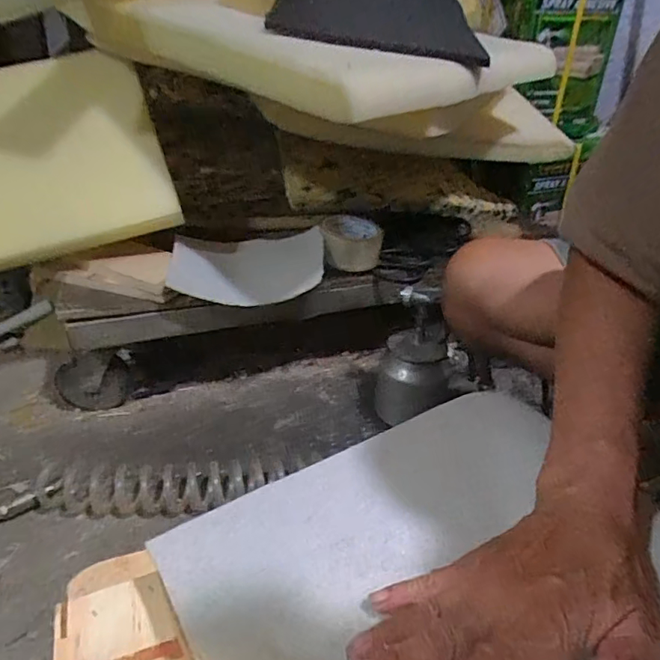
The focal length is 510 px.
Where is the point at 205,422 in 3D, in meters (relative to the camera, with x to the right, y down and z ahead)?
(-0.181, 0.135, 0.742)

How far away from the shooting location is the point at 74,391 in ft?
2.374

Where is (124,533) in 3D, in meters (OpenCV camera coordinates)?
(-0.238, 0.236, 0.590)

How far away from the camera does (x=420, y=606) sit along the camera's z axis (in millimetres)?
272

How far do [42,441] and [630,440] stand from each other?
70.9 cm

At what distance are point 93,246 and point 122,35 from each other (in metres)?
0.265

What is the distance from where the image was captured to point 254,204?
0.859m

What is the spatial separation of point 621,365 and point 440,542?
168 millimetres

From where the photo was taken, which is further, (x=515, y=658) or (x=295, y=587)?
(x=295, y=587)

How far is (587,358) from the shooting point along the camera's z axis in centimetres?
34.4

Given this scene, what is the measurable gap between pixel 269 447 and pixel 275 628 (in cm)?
41.3

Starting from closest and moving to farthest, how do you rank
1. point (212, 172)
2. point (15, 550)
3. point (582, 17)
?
point (15, 550) → point (212, 172) → point (582, 17)

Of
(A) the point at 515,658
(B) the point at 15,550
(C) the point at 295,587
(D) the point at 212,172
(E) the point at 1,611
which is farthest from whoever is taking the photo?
(D) the point at 212,172

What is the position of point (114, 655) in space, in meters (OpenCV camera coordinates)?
(-0.140, 0.211, 0.331)

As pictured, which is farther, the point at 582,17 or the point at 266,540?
the point at 582,17

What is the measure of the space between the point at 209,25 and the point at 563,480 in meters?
0.609

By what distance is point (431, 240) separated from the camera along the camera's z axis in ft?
2.763

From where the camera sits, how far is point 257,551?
337 mm

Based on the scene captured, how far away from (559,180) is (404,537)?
3.223 feet

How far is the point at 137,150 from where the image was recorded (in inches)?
27.83

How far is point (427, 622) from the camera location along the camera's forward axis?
0.856 ft

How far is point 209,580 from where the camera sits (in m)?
0.319

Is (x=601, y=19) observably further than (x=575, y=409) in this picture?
Yes
